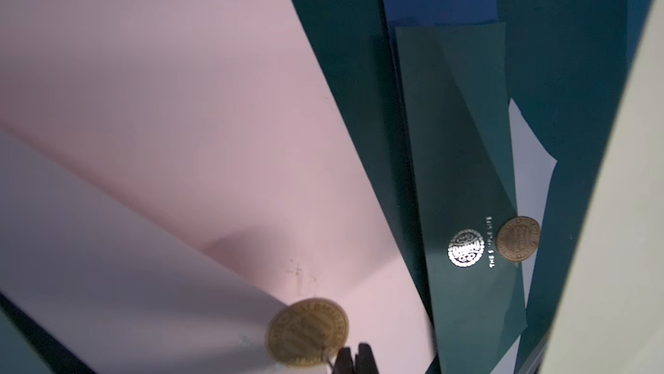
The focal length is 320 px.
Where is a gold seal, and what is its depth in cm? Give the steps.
Location: (292, 331)
Edge pixels: (266, 332), (347, 332)
Span in the image = 347 - 266 = 81 px
True span ~ 2.8 cm
Depth = focal length * true span / span in the image = 320 * 2.8 / 81 = 11.1 cm
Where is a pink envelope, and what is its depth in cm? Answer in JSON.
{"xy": [133, 54], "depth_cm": 8.9}
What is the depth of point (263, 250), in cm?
11.8
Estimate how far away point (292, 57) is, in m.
0.12
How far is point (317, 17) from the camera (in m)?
0.12
